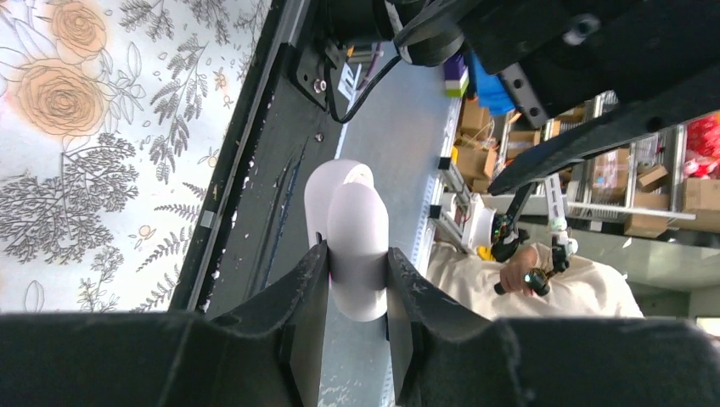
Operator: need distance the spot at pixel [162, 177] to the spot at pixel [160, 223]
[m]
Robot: About 0.033 meters.
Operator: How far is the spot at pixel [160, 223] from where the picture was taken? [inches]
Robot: 10.1 inches, roughly.
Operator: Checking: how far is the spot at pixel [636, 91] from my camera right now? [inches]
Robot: It's 7.2 inches away.
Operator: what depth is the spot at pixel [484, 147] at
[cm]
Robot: That's 349.9 centimeters.
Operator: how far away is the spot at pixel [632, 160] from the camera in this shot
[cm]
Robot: Close to 324.5 centimeters.
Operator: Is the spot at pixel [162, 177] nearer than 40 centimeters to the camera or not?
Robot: Yes
